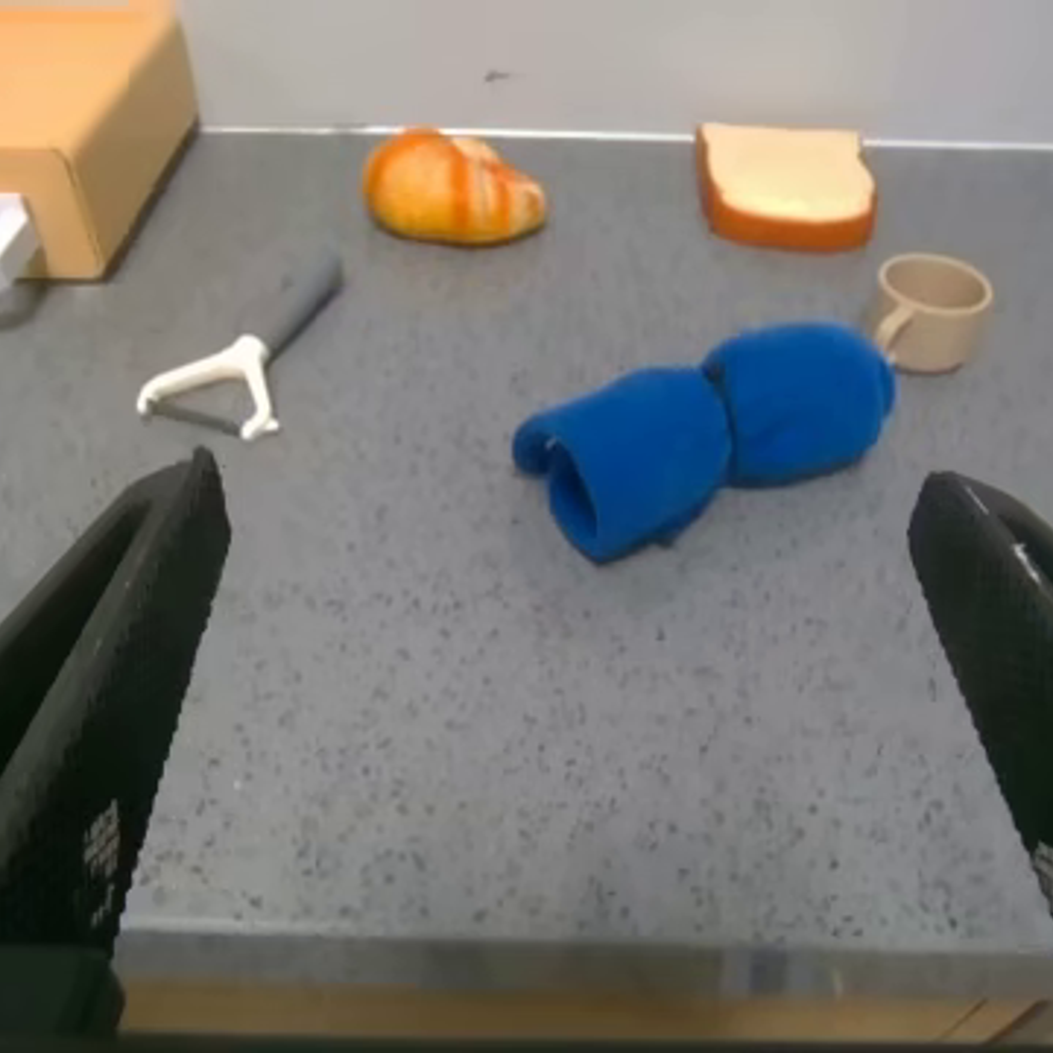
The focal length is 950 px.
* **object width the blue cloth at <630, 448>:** 75mm
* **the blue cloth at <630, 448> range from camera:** 359mm
